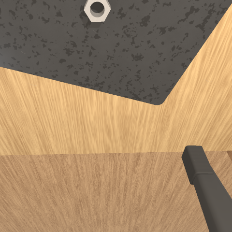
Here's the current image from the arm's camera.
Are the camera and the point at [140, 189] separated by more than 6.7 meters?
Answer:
no
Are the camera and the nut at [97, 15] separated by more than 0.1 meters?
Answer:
yes
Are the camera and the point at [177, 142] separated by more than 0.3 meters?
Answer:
yes
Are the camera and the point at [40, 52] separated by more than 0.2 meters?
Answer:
yes
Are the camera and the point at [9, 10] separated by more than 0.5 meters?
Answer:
no
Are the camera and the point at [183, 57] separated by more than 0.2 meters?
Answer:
yes
